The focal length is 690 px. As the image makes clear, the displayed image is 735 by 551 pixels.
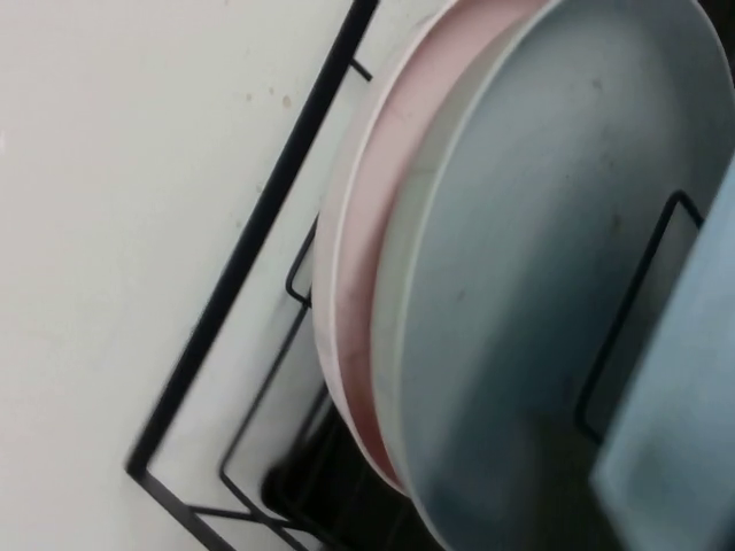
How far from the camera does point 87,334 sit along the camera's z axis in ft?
1.00

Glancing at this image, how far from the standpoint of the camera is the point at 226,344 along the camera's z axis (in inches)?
14.24

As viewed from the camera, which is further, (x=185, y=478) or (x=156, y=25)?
(x=185, y=478)

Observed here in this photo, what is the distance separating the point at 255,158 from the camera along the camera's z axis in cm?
33.3

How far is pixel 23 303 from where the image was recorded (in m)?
0.28

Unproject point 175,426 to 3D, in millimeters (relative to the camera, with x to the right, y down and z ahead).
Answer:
(-96, 73, 355)

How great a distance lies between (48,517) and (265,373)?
130 mm

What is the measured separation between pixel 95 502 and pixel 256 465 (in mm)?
102

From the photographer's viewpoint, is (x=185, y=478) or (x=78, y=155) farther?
(x=185, y=478)

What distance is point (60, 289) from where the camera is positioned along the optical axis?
0.29m

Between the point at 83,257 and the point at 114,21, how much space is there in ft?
0.31

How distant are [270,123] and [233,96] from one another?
0.02m

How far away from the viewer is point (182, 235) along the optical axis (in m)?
0.32

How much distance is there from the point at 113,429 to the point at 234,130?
0.15m

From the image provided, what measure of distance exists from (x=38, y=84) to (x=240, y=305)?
0.14 meters

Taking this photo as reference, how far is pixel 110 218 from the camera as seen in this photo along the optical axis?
29.4 cm

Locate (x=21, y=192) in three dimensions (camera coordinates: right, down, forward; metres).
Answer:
(-0.130, -0.035, 0.267)

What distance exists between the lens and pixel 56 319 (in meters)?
0.29

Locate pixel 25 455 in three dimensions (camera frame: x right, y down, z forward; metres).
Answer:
(-0.145, 0.074, 0.301)

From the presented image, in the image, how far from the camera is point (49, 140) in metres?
0.27
